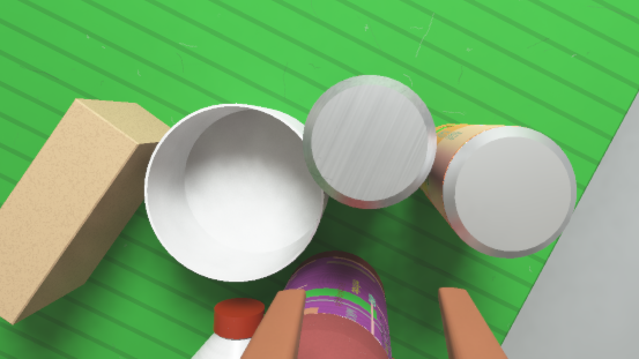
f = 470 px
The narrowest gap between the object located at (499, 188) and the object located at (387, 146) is 0.6 cm.
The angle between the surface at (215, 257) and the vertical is 1°.
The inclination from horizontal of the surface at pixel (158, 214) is 90°.
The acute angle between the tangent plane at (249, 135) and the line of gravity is 90°.
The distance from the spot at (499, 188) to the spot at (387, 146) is 4.6 cm.
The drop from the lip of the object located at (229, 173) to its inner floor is 5.2 cm.
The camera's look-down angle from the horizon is 81°.
